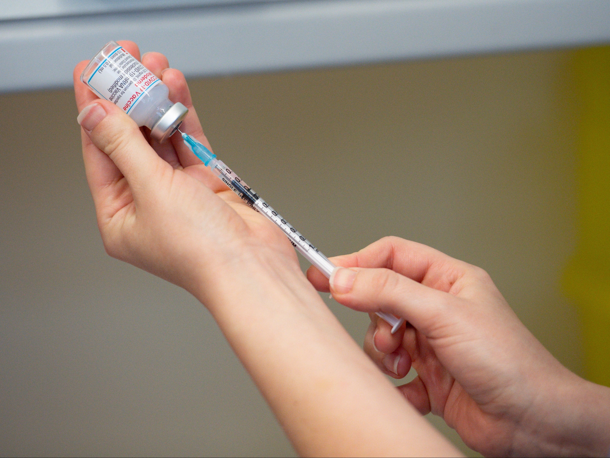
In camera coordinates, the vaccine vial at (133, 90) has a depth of 31.8 centimetres.
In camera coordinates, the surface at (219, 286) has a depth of 29.6 centimetres.
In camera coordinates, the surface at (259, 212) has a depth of 35.5 centimetres.
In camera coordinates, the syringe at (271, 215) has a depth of 35.3 centimetres.
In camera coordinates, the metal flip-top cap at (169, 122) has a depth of 32.8 centimetres.
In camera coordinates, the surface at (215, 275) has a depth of 29.9 centimetres.
